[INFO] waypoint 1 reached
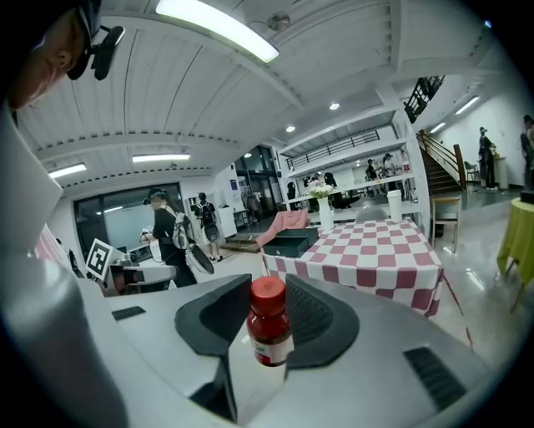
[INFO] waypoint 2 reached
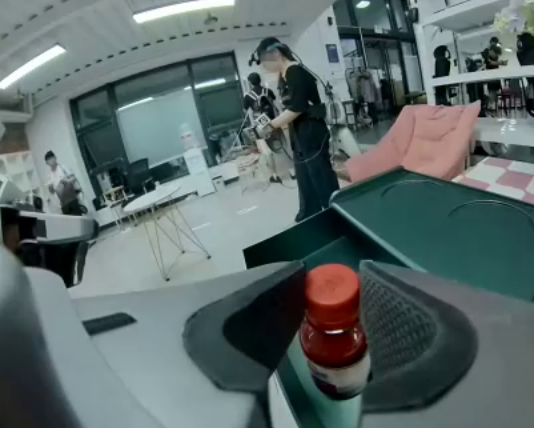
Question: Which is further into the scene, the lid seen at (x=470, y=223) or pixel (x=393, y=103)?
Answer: pixel (x=393, y=103)

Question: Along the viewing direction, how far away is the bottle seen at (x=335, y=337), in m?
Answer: 0.11 metres

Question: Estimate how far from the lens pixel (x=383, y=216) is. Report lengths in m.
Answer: 0.19 metres

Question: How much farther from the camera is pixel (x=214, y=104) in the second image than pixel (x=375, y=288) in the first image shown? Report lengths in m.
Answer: 3.52 metres

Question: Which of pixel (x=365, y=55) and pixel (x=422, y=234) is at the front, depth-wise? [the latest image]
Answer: pixel (x=422, y=234)

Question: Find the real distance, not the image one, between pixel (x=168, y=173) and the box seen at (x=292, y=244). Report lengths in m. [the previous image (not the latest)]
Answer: 4.58 metres

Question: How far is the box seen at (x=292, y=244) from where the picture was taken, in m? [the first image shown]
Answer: 0.75 metres

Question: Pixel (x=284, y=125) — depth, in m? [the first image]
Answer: 2.44 metres

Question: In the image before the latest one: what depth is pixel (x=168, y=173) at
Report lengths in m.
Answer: 3.40 metres

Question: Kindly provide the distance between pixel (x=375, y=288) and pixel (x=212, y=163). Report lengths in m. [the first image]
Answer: 4.94 metres

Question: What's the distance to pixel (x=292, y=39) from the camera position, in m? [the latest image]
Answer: 3.23 metres

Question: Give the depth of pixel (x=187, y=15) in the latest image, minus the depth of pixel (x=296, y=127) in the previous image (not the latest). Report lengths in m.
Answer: -4.15 metres

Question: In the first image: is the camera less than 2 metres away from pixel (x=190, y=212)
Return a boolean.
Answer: false

